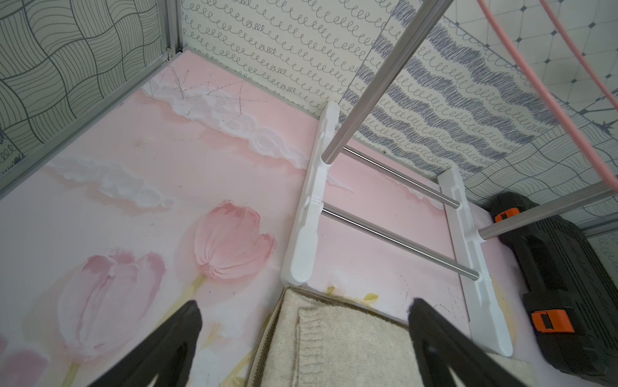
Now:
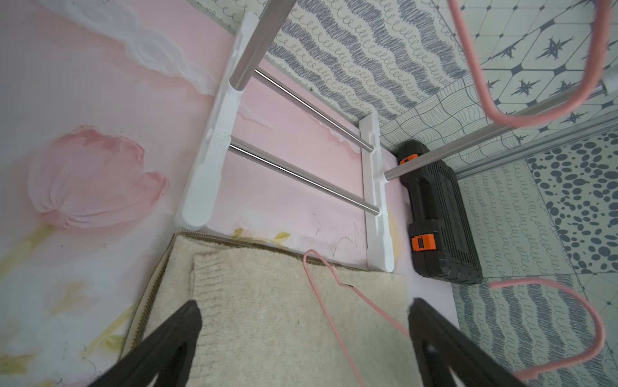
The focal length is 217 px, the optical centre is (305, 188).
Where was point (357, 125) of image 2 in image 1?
[436, 180]
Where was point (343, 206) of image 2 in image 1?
[432, 268]
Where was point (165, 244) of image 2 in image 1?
[276, 297]
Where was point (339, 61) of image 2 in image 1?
[411, 126]
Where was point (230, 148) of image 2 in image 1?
[323, 212]
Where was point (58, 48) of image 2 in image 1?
[214, 150]
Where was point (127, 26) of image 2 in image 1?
[250, 128]
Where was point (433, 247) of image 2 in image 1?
[568, 329]
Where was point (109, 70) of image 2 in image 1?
[240, 160]
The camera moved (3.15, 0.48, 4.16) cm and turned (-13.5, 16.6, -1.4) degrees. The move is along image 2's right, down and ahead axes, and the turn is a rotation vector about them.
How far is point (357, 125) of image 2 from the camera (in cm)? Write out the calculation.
In image 1: (436, 180)
Lens distortion: small
Corrected for the turn = (436, 180) rotated by (13.5, -16.6, 1.4) degrees = (365, 133)
Disparity in x = 365 - 357 = 8 px, too small to triangulate
Depth ≈ 65.0 cm
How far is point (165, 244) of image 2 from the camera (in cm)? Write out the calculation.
In image 1: (276, 297)
Lens distortion: small, but non-square pixels can throw off triangulation
Depth ≈ 25.4 cm
